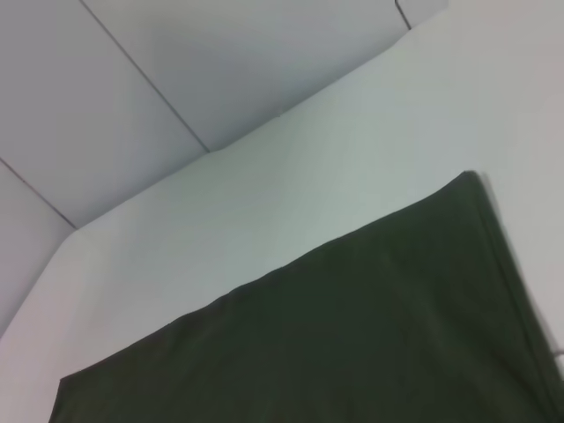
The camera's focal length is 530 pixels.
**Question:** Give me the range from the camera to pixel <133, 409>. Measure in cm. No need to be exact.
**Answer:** Close to 52 centimetres.

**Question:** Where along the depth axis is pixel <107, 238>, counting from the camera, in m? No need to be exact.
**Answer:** Pixel <107, 238> sits about 0.95 metres away.

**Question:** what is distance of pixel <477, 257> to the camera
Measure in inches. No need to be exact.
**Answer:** Around 16 inches.

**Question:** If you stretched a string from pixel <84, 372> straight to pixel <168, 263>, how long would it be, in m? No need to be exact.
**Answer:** 0.17 metres

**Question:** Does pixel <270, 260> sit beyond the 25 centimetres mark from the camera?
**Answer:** yes

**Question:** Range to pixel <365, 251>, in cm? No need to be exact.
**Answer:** 48 centimetres.

